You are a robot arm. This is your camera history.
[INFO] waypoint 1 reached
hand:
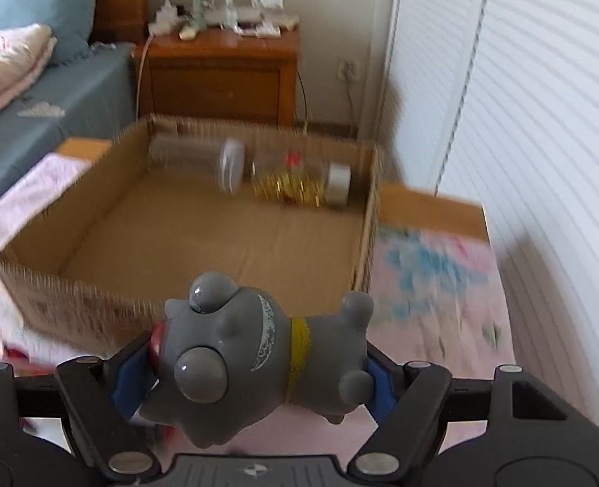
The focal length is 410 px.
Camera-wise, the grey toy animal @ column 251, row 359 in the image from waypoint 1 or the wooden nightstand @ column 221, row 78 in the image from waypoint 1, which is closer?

The grey toy animal

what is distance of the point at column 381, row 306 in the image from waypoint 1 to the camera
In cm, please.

Around 34 centimeters

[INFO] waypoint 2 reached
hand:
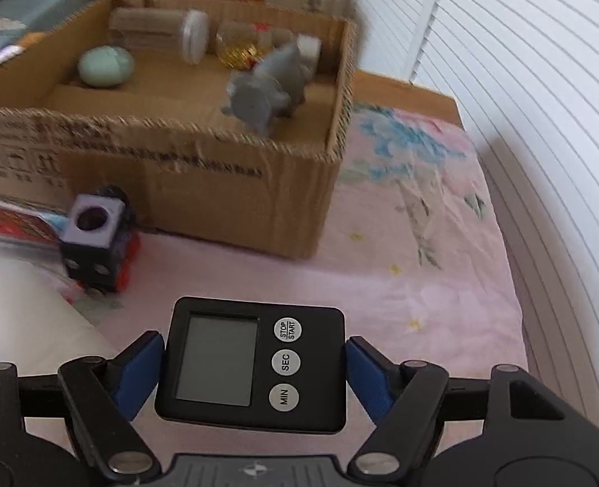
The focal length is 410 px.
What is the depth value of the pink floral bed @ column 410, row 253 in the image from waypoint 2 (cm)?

Around 27 centimeters

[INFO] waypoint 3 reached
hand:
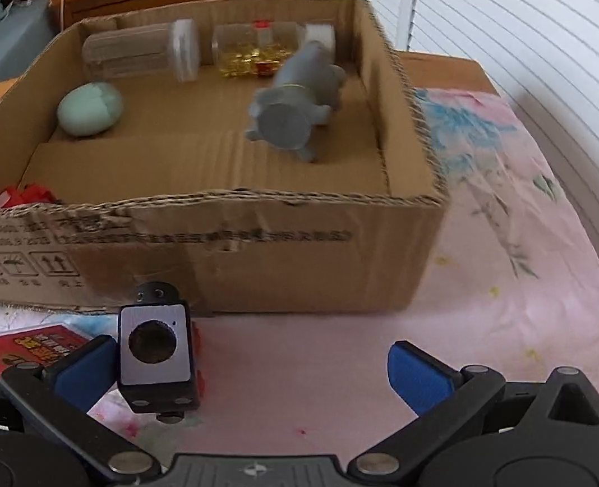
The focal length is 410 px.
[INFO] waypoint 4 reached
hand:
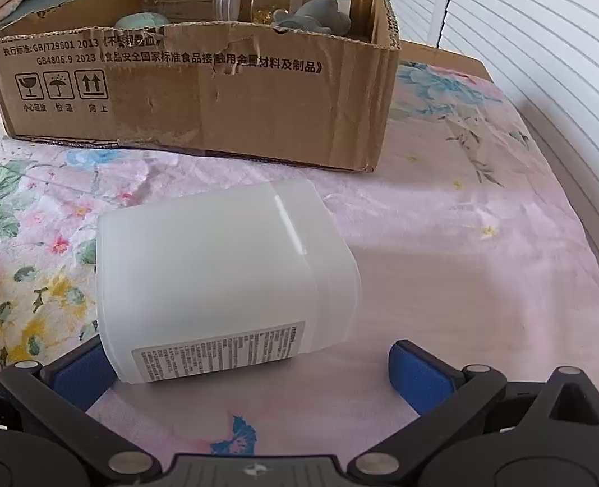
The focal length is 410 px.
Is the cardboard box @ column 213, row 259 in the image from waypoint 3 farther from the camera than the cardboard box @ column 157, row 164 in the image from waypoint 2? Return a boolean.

False

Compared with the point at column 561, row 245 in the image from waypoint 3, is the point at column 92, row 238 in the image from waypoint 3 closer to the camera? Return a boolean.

True

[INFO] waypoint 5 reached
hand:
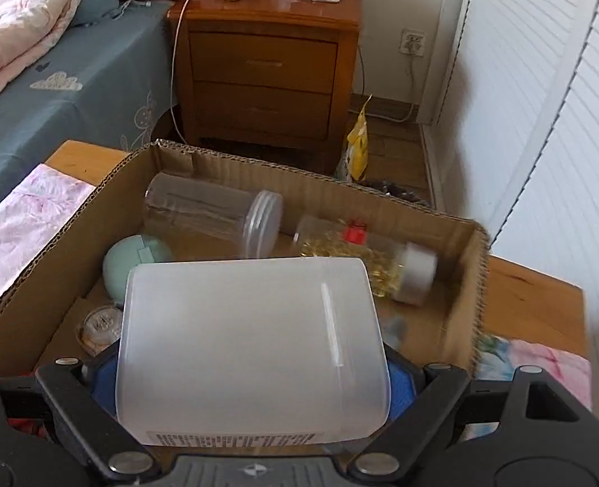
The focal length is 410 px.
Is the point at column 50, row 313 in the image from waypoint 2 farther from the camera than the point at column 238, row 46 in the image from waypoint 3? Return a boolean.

False

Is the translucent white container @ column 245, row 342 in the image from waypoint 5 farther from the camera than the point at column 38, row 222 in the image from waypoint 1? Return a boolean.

False

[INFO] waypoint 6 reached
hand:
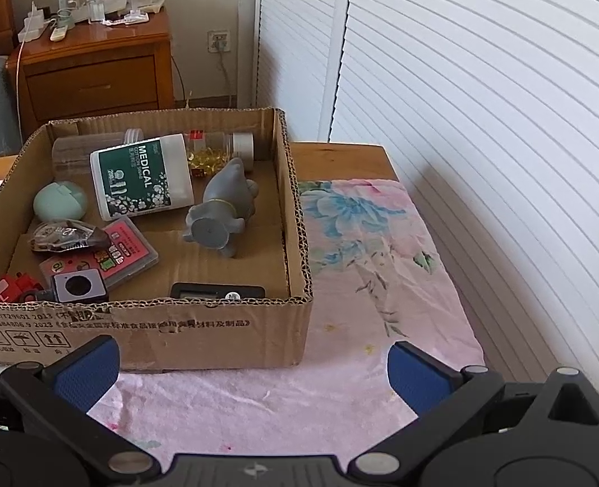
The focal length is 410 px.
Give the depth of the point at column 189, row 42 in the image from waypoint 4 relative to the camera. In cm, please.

Around 18 centimeters

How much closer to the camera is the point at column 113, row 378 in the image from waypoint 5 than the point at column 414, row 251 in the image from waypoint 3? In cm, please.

5 centimeters

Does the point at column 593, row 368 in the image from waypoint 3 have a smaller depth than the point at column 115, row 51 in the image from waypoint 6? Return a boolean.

True

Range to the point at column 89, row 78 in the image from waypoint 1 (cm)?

Around 92 centimeters

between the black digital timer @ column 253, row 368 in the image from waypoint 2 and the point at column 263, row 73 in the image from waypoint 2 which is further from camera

The point at column 263, row 73 in the image from waypoint 2

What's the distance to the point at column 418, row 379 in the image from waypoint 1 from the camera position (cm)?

Around 9 centimeters

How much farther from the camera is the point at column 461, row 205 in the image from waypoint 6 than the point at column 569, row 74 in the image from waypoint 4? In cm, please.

13 centimeters

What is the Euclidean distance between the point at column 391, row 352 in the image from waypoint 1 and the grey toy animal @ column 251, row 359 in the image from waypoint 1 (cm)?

Around 22 centimeters

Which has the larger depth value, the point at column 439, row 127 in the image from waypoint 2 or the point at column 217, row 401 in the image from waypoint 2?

The point at column 439, row 127 in the image from waypoint 2

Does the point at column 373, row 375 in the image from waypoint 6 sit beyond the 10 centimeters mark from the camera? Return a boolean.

True

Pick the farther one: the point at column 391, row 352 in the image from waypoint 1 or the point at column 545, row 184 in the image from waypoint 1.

The point at column 545, row 184 in the image from waypoint 1

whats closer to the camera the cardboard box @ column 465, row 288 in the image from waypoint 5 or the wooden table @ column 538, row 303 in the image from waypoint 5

The cardboard box

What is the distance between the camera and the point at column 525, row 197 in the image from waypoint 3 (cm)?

Around 25 centimeters

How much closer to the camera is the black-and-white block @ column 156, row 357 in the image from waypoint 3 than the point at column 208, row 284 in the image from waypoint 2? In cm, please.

9 centimeters

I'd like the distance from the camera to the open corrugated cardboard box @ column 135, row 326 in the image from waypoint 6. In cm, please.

Around 22 centimeters

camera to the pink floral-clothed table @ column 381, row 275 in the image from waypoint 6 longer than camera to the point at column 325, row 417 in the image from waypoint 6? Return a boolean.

True

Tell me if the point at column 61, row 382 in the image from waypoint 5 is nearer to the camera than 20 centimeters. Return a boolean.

True

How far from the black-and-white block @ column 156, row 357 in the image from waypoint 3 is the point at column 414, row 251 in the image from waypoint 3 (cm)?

Around 10 centimeters

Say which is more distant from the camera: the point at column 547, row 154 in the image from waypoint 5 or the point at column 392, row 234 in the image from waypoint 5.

The point at column 547, row 154 in the image from waypoint 5

